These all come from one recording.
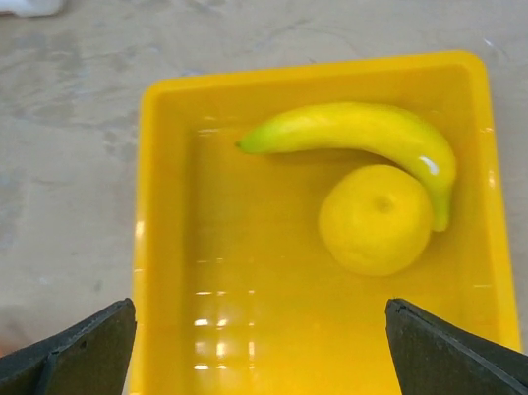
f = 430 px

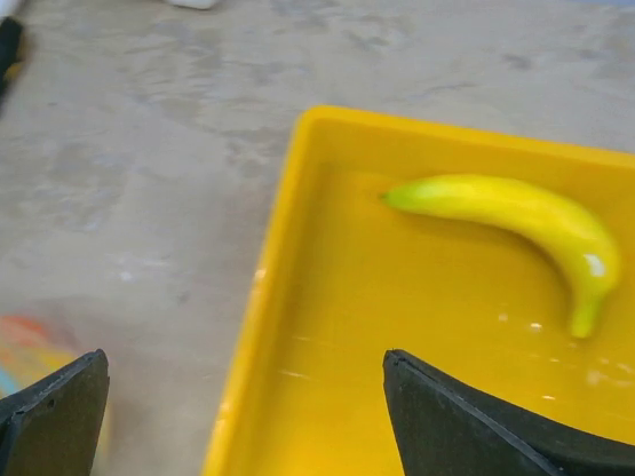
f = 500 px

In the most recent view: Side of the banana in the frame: right.
